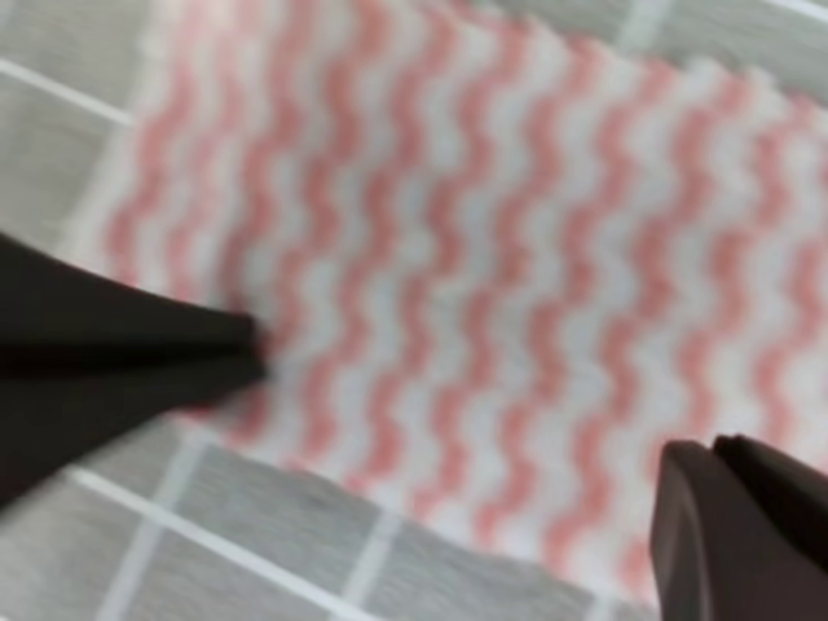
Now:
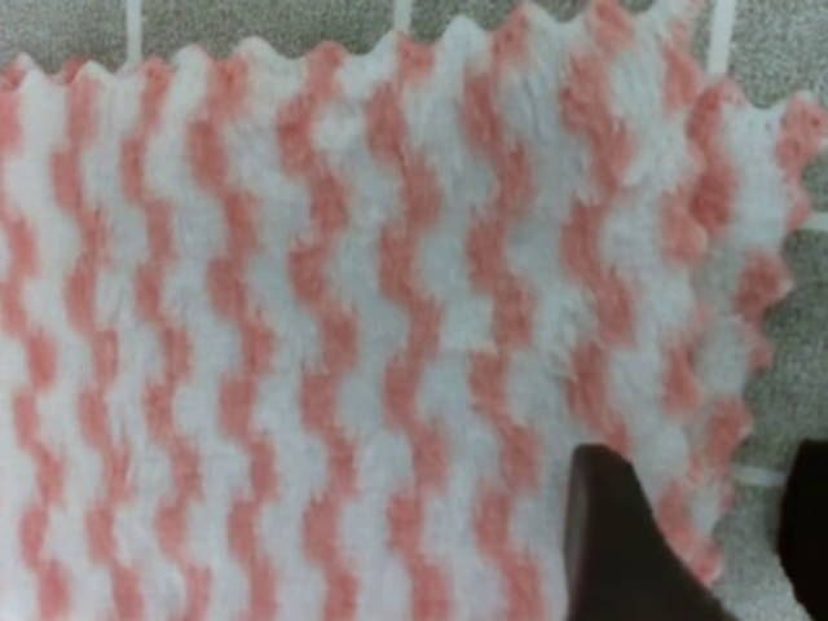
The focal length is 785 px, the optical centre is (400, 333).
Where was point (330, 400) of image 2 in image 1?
[687, 363]
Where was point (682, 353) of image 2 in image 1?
out of view
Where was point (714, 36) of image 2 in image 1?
out of view
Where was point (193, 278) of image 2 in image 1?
[604, 231]
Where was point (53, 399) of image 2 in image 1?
[434, 289]
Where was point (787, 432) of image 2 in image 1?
out of view
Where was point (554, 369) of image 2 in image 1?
out of view
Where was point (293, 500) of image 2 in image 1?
[620, 436]
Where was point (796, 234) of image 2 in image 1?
out of view
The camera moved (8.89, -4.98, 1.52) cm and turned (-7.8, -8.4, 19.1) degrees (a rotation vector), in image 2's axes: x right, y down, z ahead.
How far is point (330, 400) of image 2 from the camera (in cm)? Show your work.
Same point in image 1: (687, 363)
Lens distortion: small
With the camera's turn undone = (687, 363) rotated by (7.8, 8.4, -19.1) degrees = (804, 132)
Parallax in x = 804 - 330 = 474 px
Pixels from centre = 804 - 400 = 404 px
Depth = (focal length * move right - pixels from centre * move ahead) / parallax = (785 * 8.89 - 404 * 1.52) / 474 = (6978.65 - 614.08) / 474 = 6364.57 / 474 = 13.4 cm
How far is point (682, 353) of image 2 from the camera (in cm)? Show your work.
Same point in image 1: out of view, so can't triangulate
Depth: about 11.9 cm
